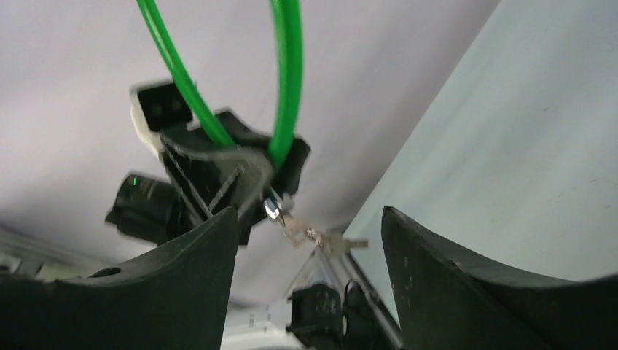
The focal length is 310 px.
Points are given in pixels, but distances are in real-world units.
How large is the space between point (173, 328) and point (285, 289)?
2.617 feet

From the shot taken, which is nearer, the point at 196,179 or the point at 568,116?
the point at 196,179

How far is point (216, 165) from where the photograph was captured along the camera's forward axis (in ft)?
0.76

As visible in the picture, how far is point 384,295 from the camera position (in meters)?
0.54

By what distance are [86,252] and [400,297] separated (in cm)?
77.1

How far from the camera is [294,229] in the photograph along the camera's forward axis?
225 mm

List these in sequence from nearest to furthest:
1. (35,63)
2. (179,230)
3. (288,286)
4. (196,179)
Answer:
1. (196,179)
2. (179,230)
3. (35,63)
4. (288,286)

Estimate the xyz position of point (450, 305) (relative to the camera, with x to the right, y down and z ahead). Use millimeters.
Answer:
(33, 31, 74)

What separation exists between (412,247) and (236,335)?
1.454 feet

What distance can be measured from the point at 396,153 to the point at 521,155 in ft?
1.12

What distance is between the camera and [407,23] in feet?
2.22

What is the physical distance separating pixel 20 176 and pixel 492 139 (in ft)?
2.80

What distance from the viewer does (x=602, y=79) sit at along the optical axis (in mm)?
396

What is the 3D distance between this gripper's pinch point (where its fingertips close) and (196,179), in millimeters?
125

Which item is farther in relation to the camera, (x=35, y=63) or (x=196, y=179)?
(x=35, y=63)

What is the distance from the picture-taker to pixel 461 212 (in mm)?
482

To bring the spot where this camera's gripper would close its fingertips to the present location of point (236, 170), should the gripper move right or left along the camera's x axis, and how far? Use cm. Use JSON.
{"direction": "left", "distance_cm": 5.0}

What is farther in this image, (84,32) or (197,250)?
(84,32)

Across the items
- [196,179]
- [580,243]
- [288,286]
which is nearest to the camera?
[196,179]

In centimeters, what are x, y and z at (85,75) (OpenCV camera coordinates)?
(-41.3, -18.4, 56.8)

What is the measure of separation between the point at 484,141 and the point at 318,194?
37.8 centimetres

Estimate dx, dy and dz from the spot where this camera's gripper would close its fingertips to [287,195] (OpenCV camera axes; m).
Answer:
(-0.017, -0.003, 0.073)

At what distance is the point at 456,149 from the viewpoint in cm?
55.3

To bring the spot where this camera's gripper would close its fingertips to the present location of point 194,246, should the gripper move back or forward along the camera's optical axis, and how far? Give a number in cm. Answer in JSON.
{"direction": "back", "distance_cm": 5.6}

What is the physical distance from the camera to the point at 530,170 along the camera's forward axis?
0.42 meters

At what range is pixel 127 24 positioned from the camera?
55.7 cm

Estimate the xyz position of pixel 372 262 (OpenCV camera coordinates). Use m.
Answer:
(0.117, 0.166, 0.601)
